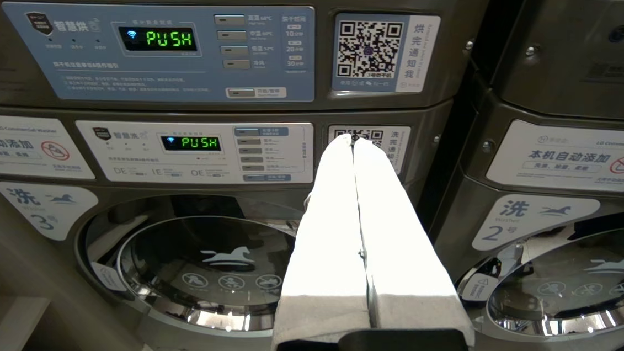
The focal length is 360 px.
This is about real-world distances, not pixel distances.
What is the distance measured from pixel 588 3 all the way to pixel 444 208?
1.166 feet

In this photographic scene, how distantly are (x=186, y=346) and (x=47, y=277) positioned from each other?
0.41 meters

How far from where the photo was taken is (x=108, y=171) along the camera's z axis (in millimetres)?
495

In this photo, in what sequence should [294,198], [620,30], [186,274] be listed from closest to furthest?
[620,30]
[294,198]
[186,274]

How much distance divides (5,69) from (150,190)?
208mm

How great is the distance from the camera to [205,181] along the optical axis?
1.631 ft

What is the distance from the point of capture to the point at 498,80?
0.43 m

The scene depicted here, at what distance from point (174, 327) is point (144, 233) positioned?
0.41 m

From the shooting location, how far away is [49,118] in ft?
1.43

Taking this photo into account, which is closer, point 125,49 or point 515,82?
point 125,49

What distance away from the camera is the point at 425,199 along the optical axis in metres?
0.65

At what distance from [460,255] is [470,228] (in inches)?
3.19

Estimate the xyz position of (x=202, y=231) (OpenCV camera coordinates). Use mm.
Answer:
(-190, 97, 639)

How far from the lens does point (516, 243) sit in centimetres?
61.4

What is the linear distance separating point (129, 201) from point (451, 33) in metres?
0.48

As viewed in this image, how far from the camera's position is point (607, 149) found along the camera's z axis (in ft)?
1.45

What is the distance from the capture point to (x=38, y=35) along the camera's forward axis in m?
0.35

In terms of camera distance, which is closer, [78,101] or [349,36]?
[349,36]

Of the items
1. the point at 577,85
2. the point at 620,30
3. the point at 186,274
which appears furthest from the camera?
the point at 186,274

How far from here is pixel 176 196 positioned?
1.815ft

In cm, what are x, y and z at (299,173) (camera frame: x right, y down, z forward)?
(-1.5, -0.4, 48.5)

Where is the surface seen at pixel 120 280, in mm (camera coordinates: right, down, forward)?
(-379, 207, 727)

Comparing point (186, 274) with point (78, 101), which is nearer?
point (78, 101)
